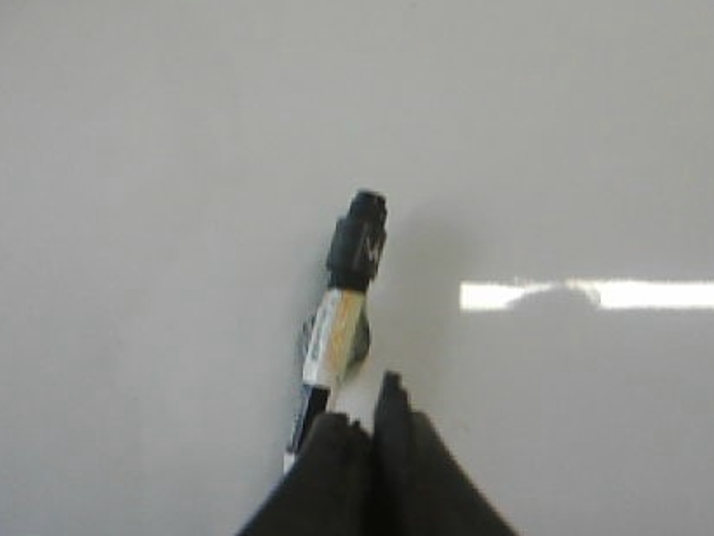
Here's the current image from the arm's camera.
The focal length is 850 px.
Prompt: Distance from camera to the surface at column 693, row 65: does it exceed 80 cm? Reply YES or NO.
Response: NO

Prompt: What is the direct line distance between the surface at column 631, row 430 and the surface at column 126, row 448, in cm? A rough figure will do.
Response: 21 cm

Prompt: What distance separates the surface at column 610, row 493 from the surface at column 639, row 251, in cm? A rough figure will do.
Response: 10 cm

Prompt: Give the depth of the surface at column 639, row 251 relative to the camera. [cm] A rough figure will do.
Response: 37 cm

